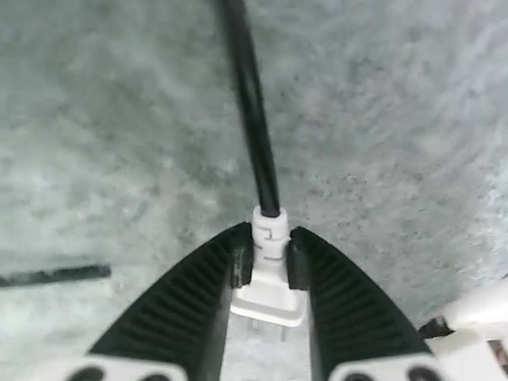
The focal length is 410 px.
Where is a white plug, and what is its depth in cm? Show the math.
Position in the image: (267, 301)
Edges: (265, 320), (288, 222)
Size in the image = √((288 − 265)² + (320 − 222)²) = 101 px
Physical size ≈ 3.1 cm
Distance from the camera = focal length × physical size ÷ size in the image = 410 × 3.1 ÷ 101 = 12.6 cm
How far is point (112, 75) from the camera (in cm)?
10.0
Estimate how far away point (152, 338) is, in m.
0.083
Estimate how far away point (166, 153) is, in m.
0.118
